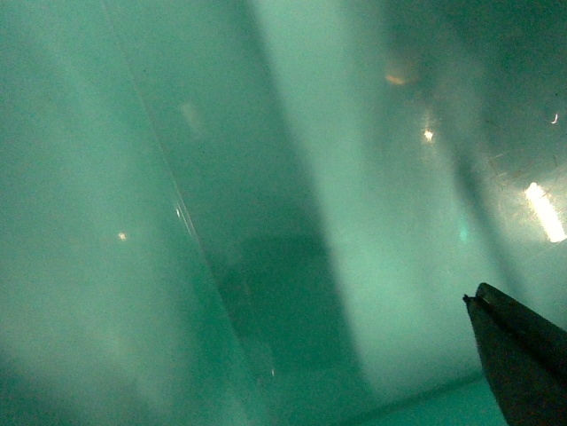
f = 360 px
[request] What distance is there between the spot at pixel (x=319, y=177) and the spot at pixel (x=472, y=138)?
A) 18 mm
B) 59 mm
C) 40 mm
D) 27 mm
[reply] B
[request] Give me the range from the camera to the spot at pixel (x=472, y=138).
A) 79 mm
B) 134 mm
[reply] B
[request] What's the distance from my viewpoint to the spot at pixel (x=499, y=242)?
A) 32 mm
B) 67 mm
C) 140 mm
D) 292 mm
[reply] C
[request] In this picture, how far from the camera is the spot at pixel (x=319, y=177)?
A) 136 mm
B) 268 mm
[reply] A
